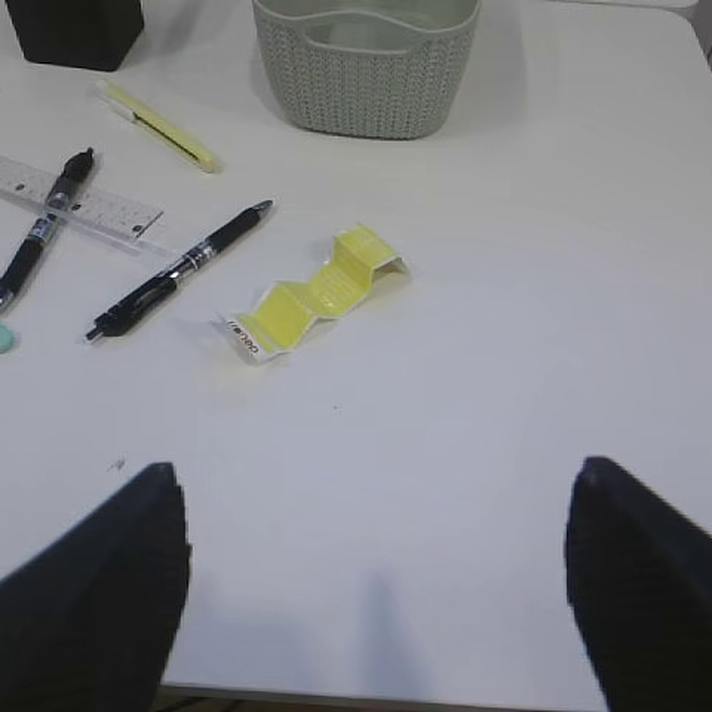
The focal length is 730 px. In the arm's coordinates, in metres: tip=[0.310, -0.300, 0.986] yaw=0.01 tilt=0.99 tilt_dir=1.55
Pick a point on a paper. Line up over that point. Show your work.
Paper: pixel (287, 313)
Where the gripper would land: (339, 671)
Gap right in the image ≈ -0.033 m
Gap up in the image ≈ 0.189 m
Image right, in the arm's axes = (cos(yaw), sin(yaw)) = (cos(0.01), sin(0.01)) = (1.000, 0.010)
Image up, in the arm's axes = (-sin(yaw), cos(yaw)) = (-0.010, 1.000)
Move = gap right · image right + gap up · image up = -0.033 · (1.000, 0.010) + 0.189 · (-0.010, 1.000) = (-0.035, 0.189) m
Goal = tip + move = (0.310, -0.300) + (-0.035, 0.189) = (0.275, -0.111) m
Distance to move = √((-0.035)² + 0.189²) = 0.192 m
Lined up to begin with (within 0.02 m)? 0.192 ≥ 0.02, so no
